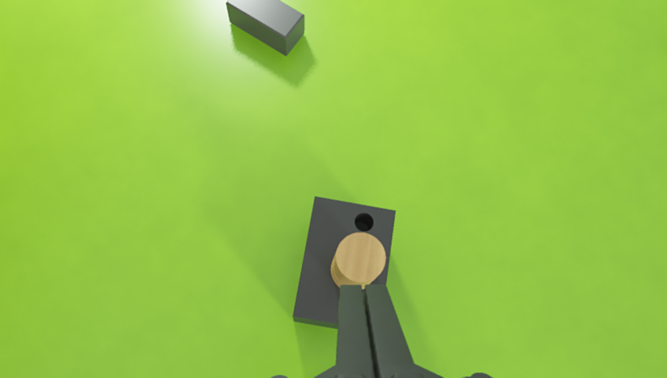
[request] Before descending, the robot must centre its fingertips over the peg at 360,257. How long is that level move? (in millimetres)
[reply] 40
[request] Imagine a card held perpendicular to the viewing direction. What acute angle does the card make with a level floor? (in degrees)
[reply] 18
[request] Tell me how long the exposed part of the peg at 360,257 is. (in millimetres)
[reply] 47
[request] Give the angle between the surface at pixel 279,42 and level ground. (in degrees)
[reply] 90
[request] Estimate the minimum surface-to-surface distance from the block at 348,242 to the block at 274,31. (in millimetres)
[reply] 144
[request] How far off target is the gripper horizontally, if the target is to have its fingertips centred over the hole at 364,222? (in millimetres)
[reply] 72
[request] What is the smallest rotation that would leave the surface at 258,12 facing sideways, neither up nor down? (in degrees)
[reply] 90
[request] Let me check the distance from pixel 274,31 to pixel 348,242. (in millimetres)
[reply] 211
